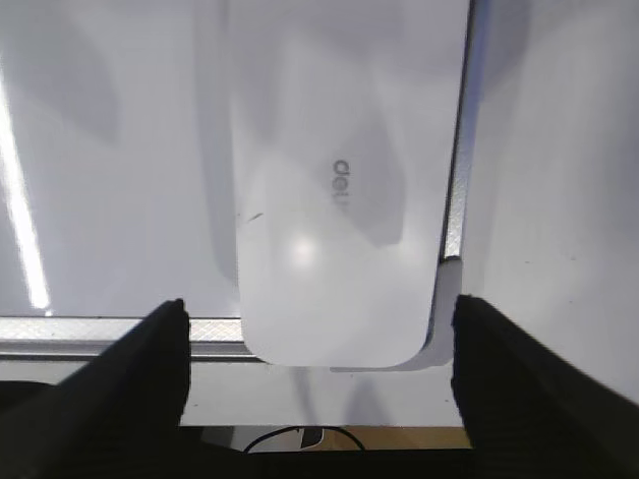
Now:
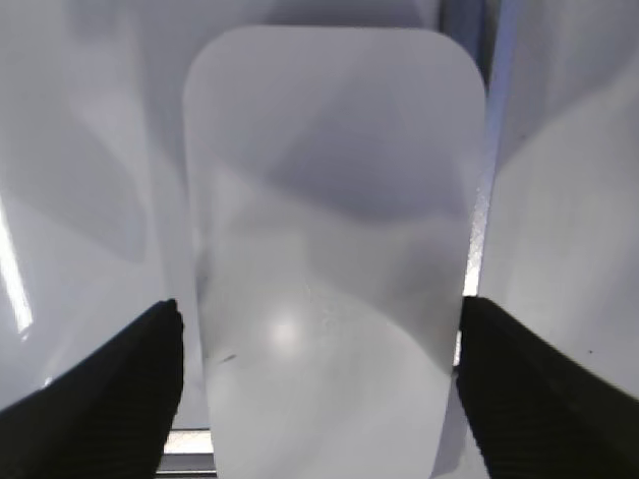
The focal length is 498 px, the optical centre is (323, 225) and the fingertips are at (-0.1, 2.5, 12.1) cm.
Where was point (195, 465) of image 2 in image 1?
[222, 350]
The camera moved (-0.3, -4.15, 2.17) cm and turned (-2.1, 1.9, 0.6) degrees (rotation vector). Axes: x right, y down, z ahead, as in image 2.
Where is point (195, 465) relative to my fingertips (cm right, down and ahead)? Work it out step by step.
In image 1: (222, 350)
Lens distortion: small
Corrected for the turn = (222, 350) rotated by (2.1, -1.9, -0.6) degrees = (207, 333)
Shift in y = 333 - 465 = -132 px
Pixels from centre = 333 - 225 = 108 px
Depth = (focal length · move down - pixels from centre · move ahead) / shift = (498 · (-4.15) - 108 · 2.17) / (-132) = (-2066.7 - 234.36) / (-132) = -2301.06 / (-132) = 17.4 cm
Right of the camera = (x - centre x) · depth / focal length = (195 - 323) · 17.4 / 498 = -4.5 cm
Down from the camera = (y - centre y) · depth / focal length = (465 - 225) · 17.4 / 498 = 8.4 cm
Offset = (right, down, depth) - fingertips = (-4.5, 8.4, 17.4) - (-0.1, 2.5, 12.1) = (-4.4, 5.9, 5.3) cm
Between the fingers? no
